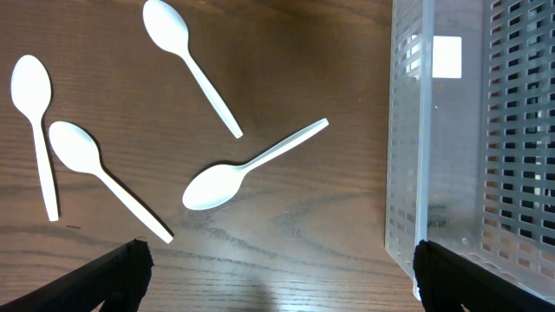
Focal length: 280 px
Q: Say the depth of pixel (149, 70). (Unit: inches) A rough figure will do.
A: about 11 in
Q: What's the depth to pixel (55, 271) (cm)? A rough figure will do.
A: about 29 cm
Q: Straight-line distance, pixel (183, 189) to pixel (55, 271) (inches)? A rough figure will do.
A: about 6 in
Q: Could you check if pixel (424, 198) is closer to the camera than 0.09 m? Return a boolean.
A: false
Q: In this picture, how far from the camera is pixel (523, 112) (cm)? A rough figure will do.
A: about 26 cm
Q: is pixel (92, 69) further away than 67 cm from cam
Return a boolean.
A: false
